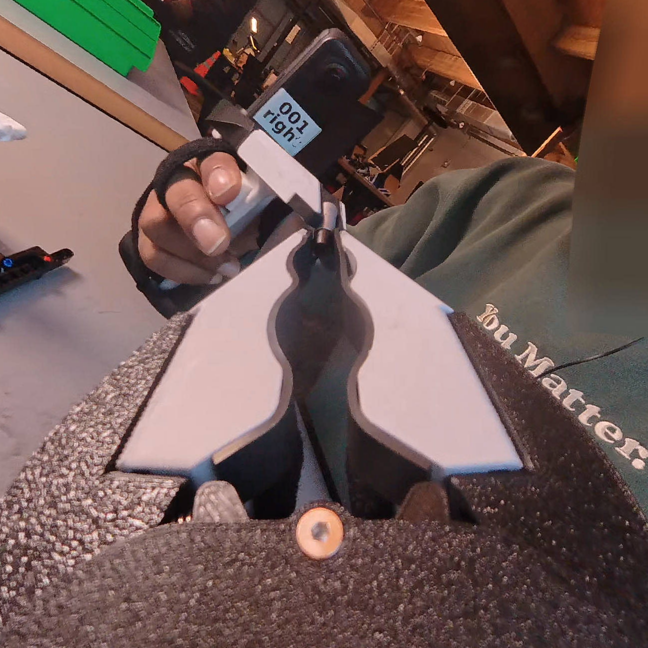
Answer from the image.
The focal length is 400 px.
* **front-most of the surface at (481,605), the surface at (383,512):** the surface at (481,605)
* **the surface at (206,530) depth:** 56 mm
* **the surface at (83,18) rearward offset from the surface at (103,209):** 179 mm
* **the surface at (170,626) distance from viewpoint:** 49 mm
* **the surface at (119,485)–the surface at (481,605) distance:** 52 mm
